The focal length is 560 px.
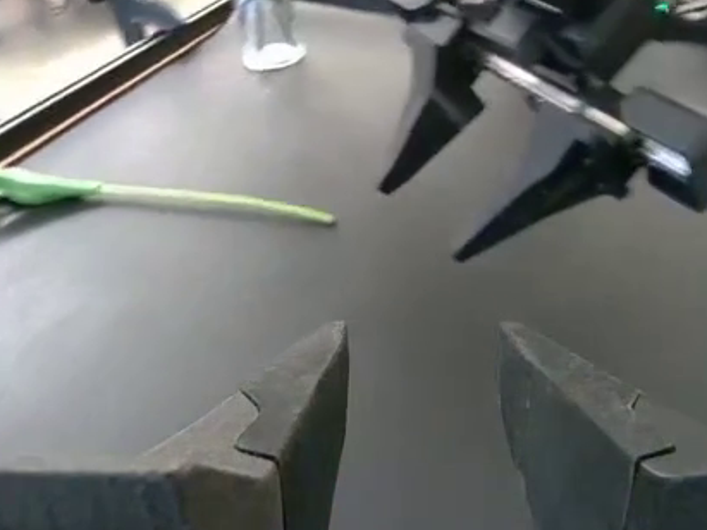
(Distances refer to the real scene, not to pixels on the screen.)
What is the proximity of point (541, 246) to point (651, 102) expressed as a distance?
146 mm

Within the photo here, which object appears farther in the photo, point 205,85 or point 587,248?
point 205,85

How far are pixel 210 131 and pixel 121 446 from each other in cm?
27.6

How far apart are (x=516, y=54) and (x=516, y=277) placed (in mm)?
125

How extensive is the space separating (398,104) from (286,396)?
0.414 m

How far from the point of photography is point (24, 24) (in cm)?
343.0

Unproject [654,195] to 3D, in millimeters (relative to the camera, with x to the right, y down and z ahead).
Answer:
(191, -44, 343)

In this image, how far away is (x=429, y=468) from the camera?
23.2 centimetres

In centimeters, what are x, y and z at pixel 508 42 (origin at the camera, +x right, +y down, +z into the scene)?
(6.5, -9.3, 22.8)

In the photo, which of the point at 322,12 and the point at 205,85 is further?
the point at 322,12

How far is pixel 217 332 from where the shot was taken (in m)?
0.297

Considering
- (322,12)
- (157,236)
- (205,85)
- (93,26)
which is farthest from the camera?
(93,26)

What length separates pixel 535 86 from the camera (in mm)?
221

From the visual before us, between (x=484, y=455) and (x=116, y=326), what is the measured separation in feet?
0.670

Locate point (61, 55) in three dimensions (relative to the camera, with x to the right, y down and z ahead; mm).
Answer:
(-1589, -1138, 3058)

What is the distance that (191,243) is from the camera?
1.158 feet

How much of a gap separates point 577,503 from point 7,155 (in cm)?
51.9

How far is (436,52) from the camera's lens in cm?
25.3

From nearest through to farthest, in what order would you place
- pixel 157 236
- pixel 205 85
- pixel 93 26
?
pixel 157 236
pixel 205 85
pixel 93 26

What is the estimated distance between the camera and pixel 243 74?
20.71 inches

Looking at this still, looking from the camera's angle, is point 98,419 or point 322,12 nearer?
point 98,419

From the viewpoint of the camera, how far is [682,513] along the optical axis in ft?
0.164

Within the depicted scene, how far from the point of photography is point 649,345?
0.264 metres
